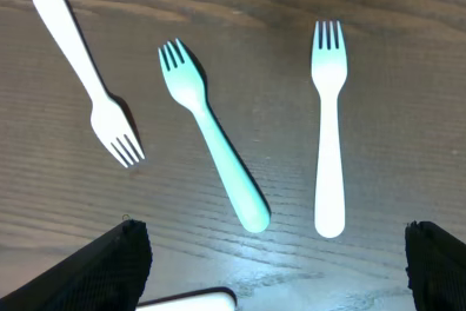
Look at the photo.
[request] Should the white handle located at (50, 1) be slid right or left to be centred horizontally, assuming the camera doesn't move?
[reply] right
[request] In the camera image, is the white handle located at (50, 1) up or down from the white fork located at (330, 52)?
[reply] up
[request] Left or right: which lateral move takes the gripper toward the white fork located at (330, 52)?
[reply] right
